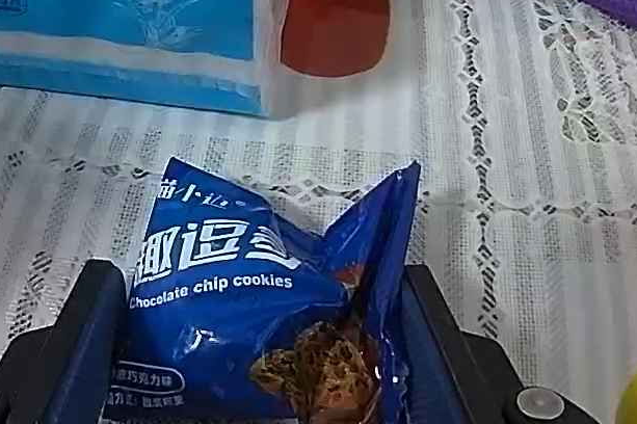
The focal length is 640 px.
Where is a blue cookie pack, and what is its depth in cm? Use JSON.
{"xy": [267, 305], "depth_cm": 9.9}
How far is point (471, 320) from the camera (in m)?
0.12
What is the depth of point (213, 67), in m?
0.14
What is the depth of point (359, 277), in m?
0.10
